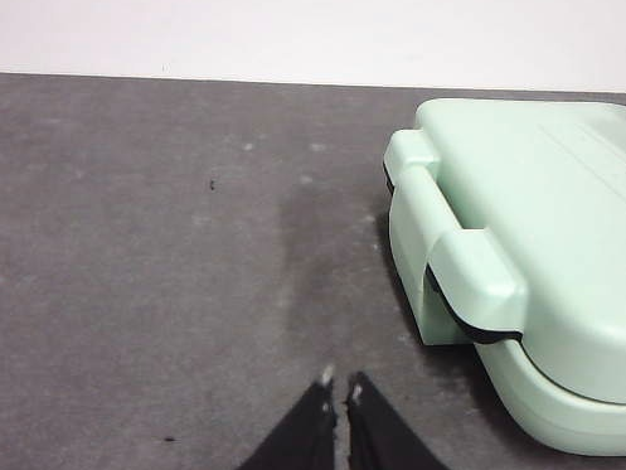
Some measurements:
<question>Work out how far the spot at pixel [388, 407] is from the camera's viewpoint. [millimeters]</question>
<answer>99 millimeters.</answer>
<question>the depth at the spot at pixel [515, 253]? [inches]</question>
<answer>9.5 inches.</answer>
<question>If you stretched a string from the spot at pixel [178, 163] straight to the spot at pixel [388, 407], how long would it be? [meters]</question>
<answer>0.426 meters.</answer>
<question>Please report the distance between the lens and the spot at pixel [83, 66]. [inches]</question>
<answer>26.6 inches.</answer>
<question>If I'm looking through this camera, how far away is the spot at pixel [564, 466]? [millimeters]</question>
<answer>246 millimeters.</answer>
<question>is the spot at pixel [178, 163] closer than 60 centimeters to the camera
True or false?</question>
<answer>True.</answer>
